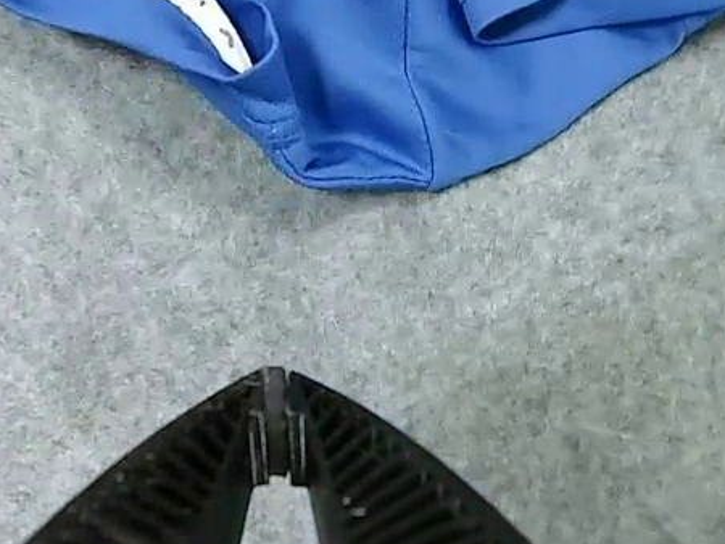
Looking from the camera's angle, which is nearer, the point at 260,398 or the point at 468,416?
the point at 260,398

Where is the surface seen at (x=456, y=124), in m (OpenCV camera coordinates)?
(0.026, -0.041, 0.205)

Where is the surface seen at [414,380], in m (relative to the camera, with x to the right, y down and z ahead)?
(0.015, 0.032, 0.218)

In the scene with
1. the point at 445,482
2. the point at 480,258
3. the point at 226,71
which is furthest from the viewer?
the point at 480,258

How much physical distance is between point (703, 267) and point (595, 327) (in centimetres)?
3.6

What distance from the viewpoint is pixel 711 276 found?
22.4 centimetres

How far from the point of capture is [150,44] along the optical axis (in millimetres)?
169

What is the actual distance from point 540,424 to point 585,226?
60 millimetres

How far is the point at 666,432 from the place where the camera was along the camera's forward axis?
0.742 ft

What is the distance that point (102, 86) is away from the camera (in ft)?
0.666

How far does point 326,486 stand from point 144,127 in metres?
0.138

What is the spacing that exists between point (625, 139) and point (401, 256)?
0.239 feet

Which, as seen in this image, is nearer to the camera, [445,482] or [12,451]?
[445,482]

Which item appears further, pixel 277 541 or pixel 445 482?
pixel 277 541

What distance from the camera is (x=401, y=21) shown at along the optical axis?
19.8cm

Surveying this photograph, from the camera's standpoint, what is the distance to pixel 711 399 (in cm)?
22.7

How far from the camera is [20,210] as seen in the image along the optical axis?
204mm

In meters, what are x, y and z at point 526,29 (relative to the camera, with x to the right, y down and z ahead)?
(0.044, -0.066, 0.204)

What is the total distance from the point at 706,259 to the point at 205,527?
0.595ft

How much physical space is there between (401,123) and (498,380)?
0.081 m

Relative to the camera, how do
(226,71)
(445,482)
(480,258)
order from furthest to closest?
(480,258)
(226,71)
(445,482)

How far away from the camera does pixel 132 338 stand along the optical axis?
21.1cm

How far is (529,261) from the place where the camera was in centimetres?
21.8
